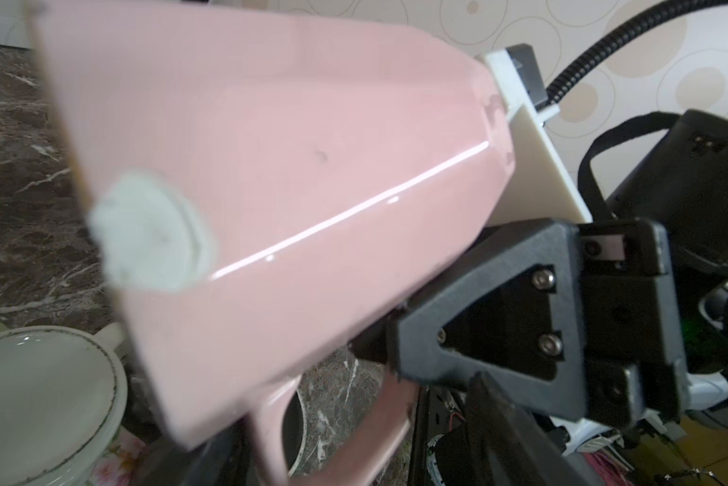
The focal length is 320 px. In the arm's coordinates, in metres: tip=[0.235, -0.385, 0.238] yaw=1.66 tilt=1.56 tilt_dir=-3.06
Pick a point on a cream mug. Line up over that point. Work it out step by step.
Cream mug: at (17, 406)
Spot straight below the gripper: (356, 392)
Offset right in the image ≈ -0.093 m
Offset up in the image ≈ 0.034 m, after correcting for the viewing angle (in raw pixels, the point is below the landing spot)
Image right, in the arm's axes = (cos(yaw), sin(yaw)) = (cos(1.66), sin(1.66)) = (-0.089, 0.996)
Image up, in the arm's axes = (-sin(yaw), cos(yaw)) = (-0.996, -0.089)
Move = offset right × image right + offset up × image up = -0.093 × (-0.089, 0.996) + 0.034 × (-0.996, -0.089) = (-0.026, -0.096) m
Target = tip + move = (0.235, -0.385) + (-0.026, -0.096) = (0.209, -0.481) m
Distance to move = √((-0.026)² + (-0.096)²) = 0.099 m
Lined up before the move (within 0.02 m)? 0.099 ≥ 0.02, so no
